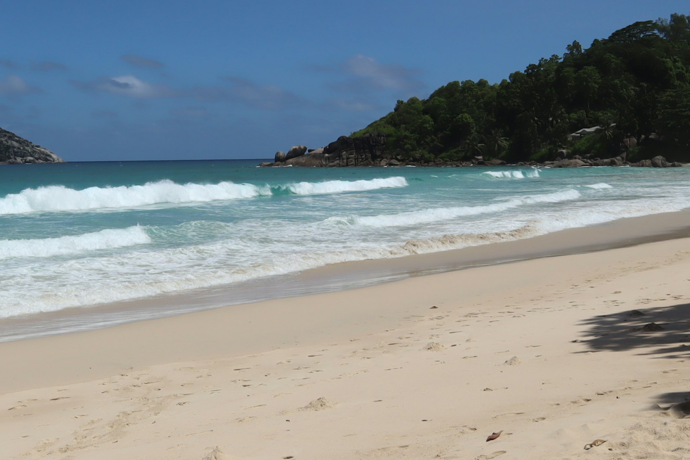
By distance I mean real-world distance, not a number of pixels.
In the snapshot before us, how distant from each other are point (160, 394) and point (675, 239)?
14208mm

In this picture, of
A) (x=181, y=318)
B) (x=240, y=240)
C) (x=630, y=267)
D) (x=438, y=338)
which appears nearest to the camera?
(x=438, y=338)

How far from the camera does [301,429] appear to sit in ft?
19.2

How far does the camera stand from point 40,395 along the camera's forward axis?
23.7ft

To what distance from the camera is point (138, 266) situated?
625 inches

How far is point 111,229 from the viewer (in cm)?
2249

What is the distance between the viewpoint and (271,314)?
1106 centimetres

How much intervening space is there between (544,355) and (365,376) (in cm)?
164

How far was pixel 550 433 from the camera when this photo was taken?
5.30 meters

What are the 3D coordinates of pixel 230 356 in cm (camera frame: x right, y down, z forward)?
(-123, 133, 866)

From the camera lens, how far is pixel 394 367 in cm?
764

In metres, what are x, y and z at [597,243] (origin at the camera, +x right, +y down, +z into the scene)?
(5.53, 0.26, 19.14)

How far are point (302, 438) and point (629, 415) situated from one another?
208cm

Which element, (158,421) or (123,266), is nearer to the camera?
(158,421)

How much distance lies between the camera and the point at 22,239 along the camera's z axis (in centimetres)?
2004

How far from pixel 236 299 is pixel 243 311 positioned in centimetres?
129

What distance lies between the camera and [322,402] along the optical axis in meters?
6.54

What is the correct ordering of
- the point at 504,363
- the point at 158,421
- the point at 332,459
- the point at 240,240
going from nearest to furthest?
the point at 332,459 < the point at 158,421 < the point at 504,363 < the point at 240,240

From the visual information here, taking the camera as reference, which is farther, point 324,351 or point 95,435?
point 324,351

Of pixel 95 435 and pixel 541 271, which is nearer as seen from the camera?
pixel 95 435

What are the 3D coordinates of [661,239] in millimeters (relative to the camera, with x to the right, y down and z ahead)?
(6841, 145, 19047)

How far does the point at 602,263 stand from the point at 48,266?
34.0 feet

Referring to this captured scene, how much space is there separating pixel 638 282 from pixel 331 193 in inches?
1305
